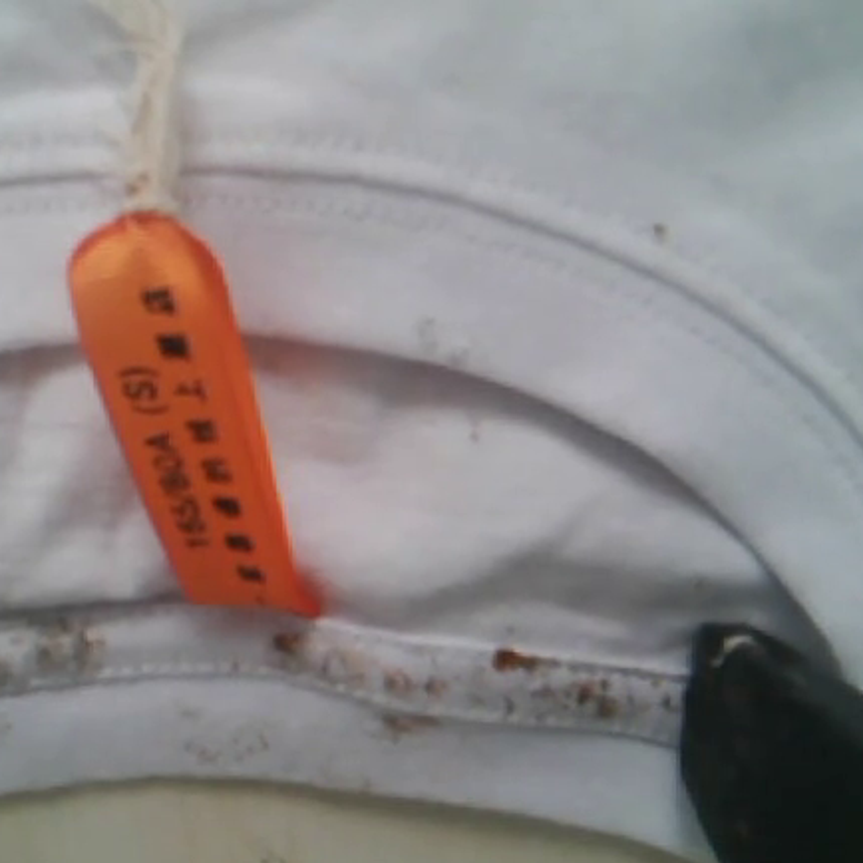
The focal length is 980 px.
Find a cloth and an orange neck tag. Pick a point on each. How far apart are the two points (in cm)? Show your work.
Cloth: at (579, 267), depth: about 10.7 cm
Orange neck tag: at (166, 352), depth: about 9.7 cm
Offset across the image: about 4.5 cm
Depth offset = 10.7 - 9.7 = 1.0 cm
Distance = sqrt(offset across the image^2 + depth offset^2) = sqrt(4.5^2 + 1.0^2) = 4.6 cm
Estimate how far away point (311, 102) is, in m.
0.104
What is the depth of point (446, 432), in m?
0.111
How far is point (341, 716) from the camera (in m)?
0.122
